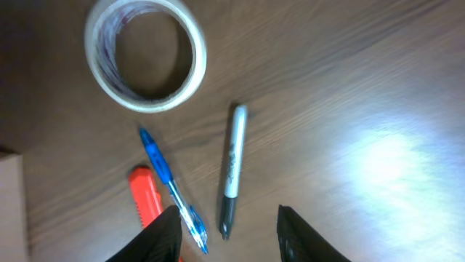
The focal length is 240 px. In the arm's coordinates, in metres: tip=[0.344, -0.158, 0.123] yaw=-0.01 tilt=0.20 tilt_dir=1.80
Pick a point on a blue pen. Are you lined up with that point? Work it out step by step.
Blue pen: pixel (191, 217)
Going straight down, the gripper lands at: (237, 138)
Gap right in the image ≈ -0.046 m
Gap up in the image ≈ -0.087 m
Image right, in the arm's axes = (cos(yaw), sin(yaw)) = (cos(-0.01), sin(-0.01)) = (1.000, -0.010)
Image up, in the arm's axes = (-sin(yaw), cos(yaw)) = (0.010, 1.000)
Move = gap right · image right + gap up · image up = -0.046 · (1.000, -0.010) + (-0.087) · (0.010, 1.000) = (-0.047, -0.087) m
Goal = tip + move = (0.344, -0.158) + (-0.047, -0.087) = (0.297, -0.245) m
Distance to move = √((-0.047)² + (-0.087)²) = 0.099 m
Lined up (within 0.02 m)? 0.099 ≥ 0.02, so no
